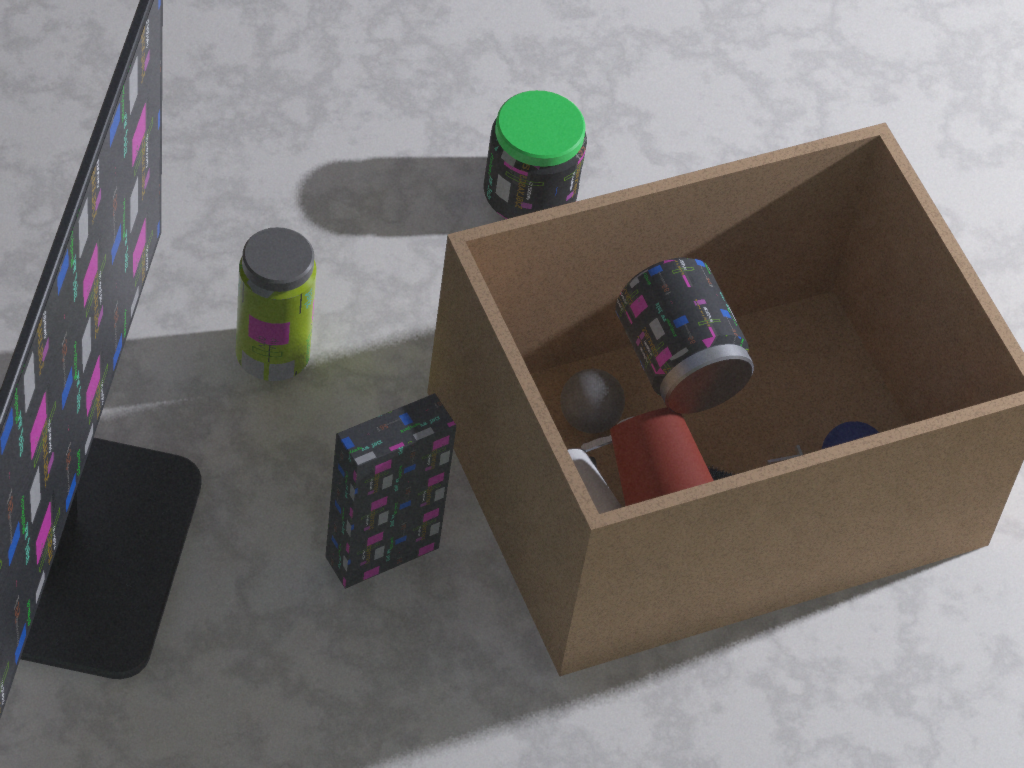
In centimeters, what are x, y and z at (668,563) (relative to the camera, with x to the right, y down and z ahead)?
(12.3, 14.2, 240.6)

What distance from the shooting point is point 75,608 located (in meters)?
2.47

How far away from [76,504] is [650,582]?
0.48 meters

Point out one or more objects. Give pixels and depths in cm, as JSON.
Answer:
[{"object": "jar", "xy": [275, 304], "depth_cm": 254.0}]

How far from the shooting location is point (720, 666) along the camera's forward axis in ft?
8.24

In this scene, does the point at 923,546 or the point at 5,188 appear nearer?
the point at 923,546

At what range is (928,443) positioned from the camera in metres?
2.41

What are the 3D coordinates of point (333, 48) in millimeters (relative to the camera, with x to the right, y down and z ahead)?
(-168, -315, 2866)

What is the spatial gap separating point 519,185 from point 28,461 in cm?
67.1

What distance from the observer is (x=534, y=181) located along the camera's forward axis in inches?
106.53

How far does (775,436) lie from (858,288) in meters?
0.16

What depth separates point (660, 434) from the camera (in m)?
2.47

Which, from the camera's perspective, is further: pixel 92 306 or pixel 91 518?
pixel 91 518

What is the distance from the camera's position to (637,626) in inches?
97.34

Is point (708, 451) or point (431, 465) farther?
point (708, 451)

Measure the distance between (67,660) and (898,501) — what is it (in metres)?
0.68

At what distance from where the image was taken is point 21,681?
2439mm

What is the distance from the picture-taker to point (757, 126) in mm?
2861
